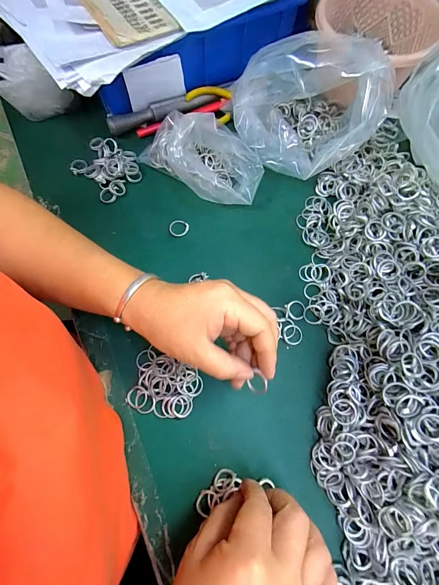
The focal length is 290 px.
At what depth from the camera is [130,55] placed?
0.308m

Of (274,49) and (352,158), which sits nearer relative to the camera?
(274,49)

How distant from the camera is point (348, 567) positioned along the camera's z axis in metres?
0.246

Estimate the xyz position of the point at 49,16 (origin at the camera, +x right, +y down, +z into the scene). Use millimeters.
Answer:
(-188, -305, 325)

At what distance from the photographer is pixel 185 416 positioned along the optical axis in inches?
11.19

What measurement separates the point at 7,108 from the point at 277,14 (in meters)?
0.363

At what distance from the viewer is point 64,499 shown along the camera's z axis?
17.8cm

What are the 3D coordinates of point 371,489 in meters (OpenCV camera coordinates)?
(0.131, 0.170, 0.254)

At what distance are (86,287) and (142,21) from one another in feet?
1.015

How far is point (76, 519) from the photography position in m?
0.179

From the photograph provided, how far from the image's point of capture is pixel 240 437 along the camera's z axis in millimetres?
285

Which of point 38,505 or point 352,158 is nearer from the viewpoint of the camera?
point 38,505

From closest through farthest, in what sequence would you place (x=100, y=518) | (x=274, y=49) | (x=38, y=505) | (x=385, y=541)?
(x=38, y=505)
(x=100, y=518)
(x=385, y=541)
(x=274, y=49)

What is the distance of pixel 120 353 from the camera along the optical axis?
30.5 centimetres

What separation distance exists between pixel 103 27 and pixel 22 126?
17.0 cm

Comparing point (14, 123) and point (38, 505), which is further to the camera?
point (14, 123)

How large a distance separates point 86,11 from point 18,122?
0.528ft

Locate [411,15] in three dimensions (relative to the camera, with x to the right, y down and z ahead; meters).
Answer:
(0.243, -0.351, 0.373)

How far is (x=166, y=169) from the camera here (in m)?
0.369

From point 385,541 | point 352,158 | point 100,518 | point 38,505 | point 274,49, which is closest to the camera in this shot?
point 38,505

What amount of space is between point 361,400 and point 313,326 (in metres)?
0.084

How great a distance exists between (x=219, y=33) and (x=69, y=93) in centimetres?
20.7

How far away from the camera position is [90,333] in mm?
311
